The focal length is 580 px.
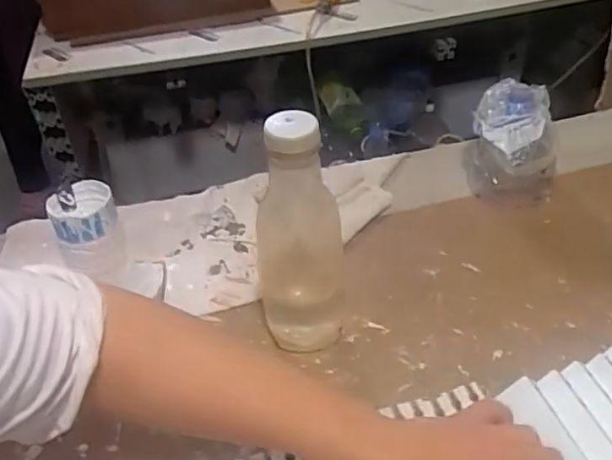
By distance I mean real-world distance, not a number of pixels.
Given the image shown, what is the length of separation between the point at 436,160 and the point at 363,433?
1.643ft

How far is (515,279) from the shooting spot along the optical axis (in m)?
0.594

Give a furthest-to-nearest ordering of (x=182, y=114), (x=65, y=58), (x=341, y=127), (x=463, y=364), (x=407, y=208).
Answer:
(x=182, y=114) > (x=341, y=127) > (x=65, y=58) > (x=407, y=208) > (x=463, y=364)

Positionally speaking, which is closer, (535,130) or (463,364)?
(463,364)

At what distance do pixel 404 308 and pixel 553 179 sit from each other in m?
0.291

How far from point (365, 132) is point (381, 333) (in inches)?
41.43

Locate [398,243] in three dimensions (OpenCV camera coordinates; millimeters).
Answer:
(105, 15, 658)

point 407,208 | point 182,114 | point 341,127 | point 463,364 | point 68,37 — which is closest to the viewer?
point 463,364

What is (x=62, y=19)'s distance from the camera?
1376 mm

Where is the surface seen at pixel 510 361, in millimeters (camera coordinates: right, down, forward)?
(184, 118, 520)

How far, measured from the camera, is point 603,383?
0.460 metres

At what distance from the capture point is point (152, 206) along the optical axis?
0.722 m

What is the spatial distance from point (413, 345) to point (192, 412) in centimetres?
26.3

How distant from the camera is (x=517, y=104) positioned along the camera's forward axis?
64.2 centimetres

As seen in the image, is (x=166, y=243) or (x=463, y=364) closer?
(x=463, y=364)

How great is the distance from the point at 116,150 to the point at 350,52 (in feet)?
2.289

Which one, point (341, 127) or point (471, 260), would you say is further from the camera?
point (341, 127)

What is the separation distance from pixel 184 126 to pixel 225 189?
103.1 cm

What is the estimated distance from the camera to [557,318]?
1.822 ft

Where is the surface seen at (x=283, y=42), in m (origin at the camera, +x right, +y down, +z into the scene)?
(-0.051, -0.415, 1.275)

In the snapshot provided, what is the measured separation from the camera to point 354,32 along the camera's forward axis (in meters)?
1.280

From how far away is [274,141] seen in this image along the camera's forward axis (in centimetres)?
40.2

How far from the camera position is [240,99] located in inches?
64.13
